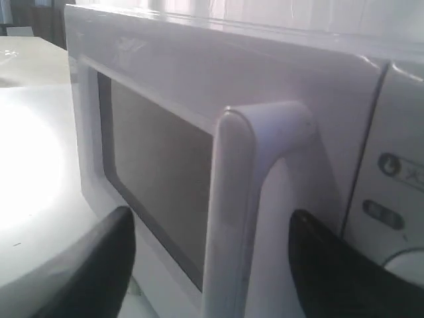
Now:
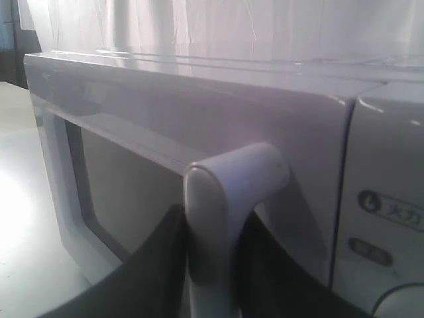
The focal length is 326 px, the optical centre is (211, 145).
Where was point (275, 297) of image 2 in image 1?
on the gripper
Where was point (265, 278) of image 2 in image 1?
on the gripper
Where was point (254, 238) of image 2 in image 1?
on the gripper
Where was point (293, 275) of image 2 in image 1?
on the gripper
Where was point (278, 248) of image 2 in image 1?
on the gripper
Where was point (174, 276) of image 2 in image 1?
on the gripper
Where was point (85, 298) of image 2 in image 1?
on the gripper
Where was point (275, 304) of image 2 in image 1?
on the gripper
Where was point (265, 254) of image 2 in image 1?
on the gripper
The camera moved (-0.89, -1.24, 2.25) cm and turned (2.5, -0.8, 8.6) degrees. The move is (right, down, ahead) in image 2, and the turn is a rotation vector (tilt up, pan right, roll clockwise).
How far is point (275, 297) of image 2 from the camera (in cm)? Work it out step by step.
In image 1: it moves with the camera, so can't triangulate
Depth ≈ 7.1 cm
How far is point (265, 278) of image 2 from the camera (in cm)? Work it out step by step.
In image 1: it moves with the camera, so can't triangulate
Depth ≈ 7.8 cm
